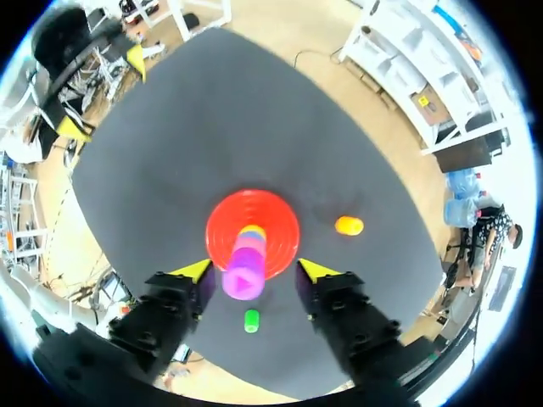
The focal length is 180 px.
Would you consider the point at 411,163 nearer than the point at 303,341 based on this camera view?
No

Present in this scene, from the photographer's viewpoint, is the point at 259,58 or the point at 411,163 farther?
the point at 411,163

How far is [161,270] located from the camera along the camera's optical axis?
328 millimetres

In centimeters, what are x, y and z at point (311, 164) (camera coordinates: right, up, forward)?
(10.0, 6.7, 34.0)

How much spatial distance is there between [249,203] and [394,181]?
13.57 inches

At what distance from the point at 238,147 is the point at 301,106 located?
16.3cm

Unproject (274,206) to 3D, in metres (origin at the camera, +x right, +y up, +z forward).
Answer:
(0.023, -0.015, 0.313)

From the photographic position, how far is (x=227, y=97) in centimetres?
33.9

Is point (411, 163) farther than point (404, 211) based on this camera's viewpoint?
Yes

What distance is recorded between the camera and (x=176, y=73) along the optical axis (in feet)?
1.106

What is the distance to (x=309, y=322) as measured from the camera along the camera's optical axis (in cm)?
32.9

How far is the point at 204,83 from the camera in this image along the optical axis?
338mm

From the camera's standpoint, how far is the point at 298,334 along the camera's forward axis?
1.075ft

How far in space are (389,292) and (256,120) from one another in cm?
53.8

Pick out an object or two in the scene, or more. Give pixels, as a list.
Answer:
- purple cylinder (244, 280)

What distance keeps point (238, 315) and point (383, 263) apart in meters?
0.356

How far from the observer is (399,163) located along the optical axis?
1.052 meters

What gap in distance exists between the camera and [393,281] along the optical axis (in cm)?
33.8
